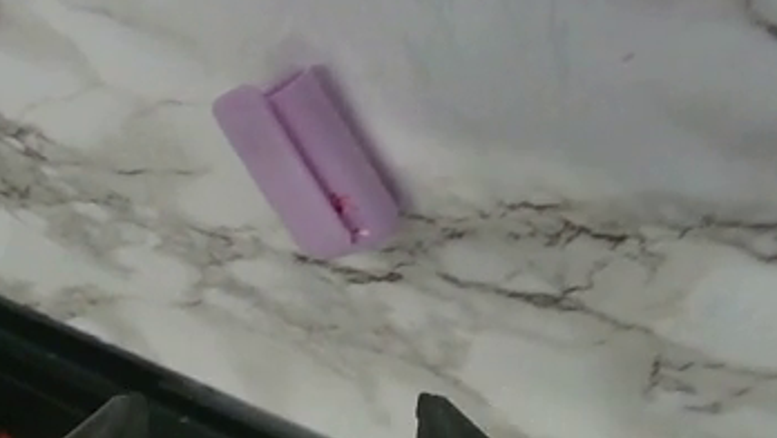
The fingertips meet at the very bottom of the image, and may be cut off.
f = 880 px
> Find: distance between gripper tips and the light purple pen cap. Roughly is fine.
6 cm.
